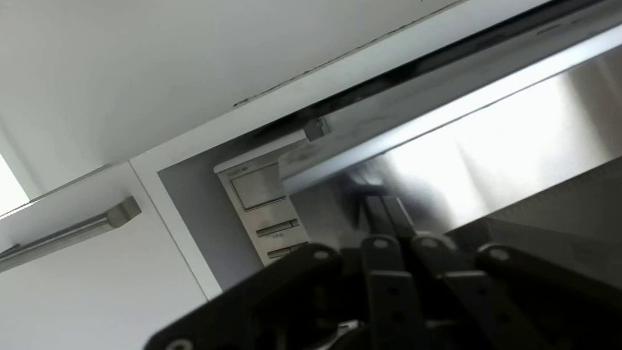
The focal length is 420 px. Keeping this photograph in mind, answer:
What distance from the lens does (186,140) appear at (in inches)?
12.72

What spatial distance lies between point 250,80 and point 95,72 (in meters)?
0.302

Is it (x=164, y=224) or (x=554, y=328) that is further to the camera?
(x=164, y=224)

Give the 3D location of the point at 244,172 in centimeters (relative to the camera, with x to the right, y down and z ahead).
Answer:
(-5.2, -0.2, 33.1)

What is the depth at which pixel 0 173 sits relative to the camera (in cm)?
91.6

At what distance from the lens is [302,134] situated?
0.311m

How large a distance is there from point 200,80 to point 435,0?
1.274ft

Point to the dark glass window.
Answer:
(579,219)

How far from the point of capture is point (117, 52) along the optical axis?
73.2cm

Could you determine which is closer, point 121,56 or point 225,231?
point 225,231

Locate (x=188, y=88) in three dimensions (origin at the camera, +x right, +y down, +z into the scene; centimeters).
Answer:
(-21.2, -14.9, 72.3)

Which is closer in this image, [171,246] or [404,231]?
[404,231]

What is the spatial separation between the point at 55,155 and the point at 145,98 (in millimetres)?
269

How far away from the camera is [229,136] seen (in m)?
0.313

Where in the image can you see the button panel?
(260, 189)

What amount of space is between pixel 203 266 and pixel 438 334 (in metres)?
0.299

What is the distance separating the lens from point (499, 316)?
90mm

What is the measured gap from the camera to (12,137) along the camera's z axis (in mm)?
866

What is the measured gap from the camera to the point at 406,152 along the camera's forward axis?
17.5 cm
